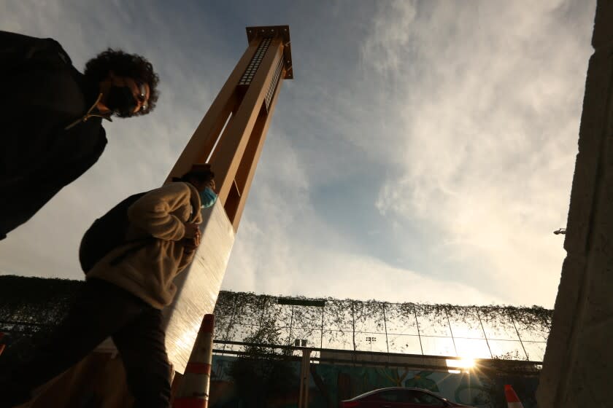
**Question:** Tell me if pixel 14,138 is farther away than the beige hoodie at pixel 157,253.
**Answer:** No.

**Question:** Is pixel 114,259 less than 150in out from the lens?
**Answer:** Yes.

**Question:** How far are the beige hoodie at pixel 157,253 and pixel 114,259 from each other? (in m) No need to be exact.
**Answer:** 0.18m.

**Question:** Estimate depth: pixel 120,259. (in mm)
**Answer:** 1570mm.

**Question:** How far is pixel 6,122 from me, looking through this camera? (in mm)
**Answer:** 1316mm.

